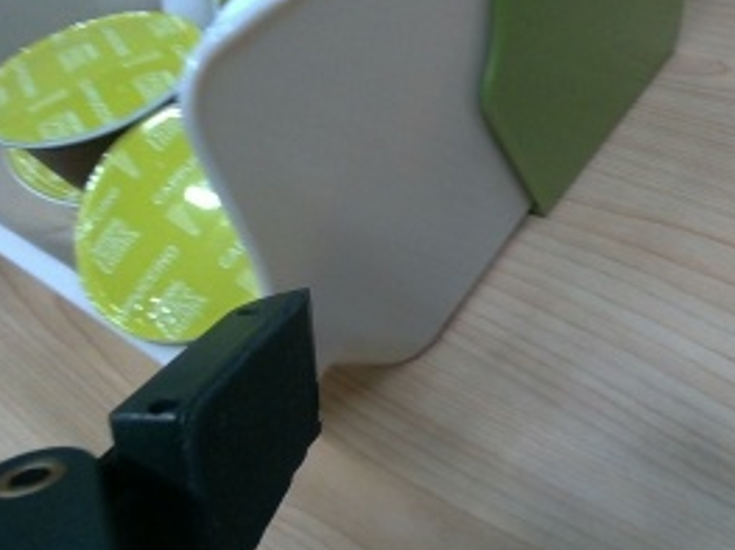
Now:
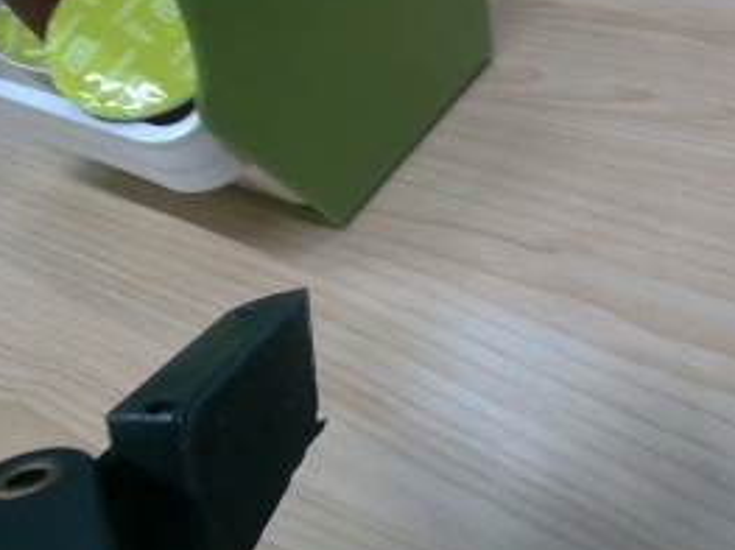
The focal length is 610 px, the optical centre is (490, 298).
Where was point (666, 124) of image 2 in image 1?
out of view
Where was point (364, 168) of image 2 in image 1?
[574, 157]
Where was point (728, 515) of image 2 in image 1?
out of view
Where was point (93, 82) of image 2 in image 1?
moved
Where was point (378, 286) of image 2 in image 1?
[592, 280]
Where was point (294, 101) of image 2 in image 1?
[545, 86]
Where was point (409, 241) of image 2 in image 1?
[617, 235]
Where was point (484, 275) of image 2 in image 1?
[704, 277]
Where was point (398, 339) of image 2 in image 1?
[622, 337]
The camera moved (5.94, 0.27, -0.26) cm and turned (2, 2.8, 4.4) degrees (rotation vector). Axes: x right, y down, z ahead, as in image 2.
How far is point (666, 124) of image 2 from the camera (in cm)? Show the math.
Match in image 1: out of view, so can't triangulate
Depth ≈ 23.8 cm
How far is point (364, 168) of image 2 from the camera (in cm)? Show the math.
Match in image 1: (574, 157)
Lens distortion: small
With the camera's turn undone = (574, 157) rotated by (-2, -2.8, -4.4) degrees = (533, 175)
Parallax in x = 533 - 364 = 169 px
Pixels from centre = 533 - 490 = 43 px
Depth = (focal length * move right - pixels from centre * move ahead) / parallax = (610 * 5.94 - 43 * (-0.26)) / 169 = (3623.4 - (-11.18)) / 169 = 3634.58 / 169 = 21.5 cm
